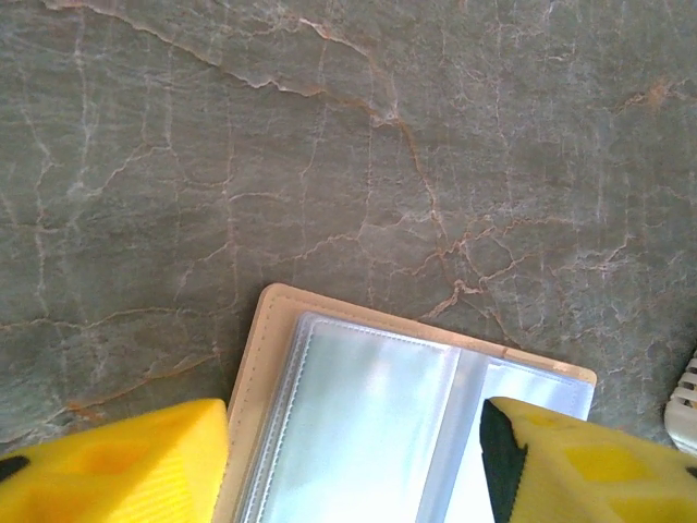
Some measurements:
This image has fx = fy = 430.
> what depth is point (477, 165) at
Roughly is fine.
0.16 metres
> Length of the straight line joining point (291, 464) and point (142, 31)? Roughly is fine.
0.13 metres
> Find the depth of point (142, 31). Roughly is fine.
0.11 metres
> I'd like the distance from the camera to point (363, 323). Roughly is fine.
0.14 metres
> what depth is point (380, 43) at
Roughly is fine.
0.14 metres
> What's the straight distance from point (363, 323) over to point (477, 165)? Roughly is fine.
0.07 metres
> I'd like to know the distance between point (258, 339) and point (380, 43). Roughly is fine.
0.10 metres
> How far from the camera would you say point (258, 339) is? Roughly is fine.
0.12 metres
